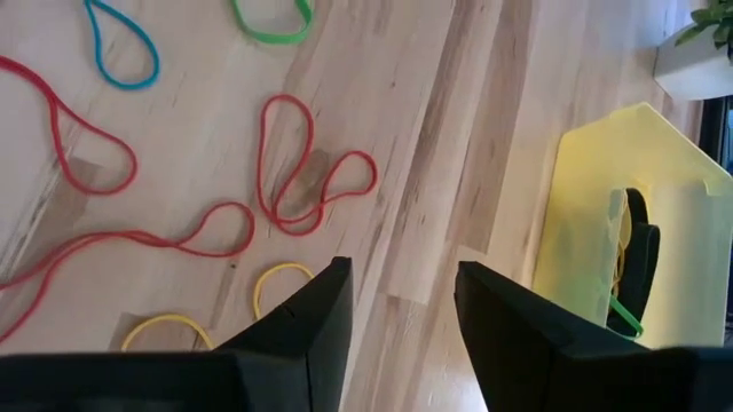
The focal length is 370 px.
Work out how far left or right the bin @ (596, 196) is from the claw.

right 162 mm

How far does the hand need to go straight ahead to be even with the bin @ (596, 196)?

around 179 mm

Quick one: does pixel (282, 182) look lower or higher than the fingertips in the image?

higher

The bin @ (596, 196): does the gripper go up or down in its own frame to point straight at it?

down

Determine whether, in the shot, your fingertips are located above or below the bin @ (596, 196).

below

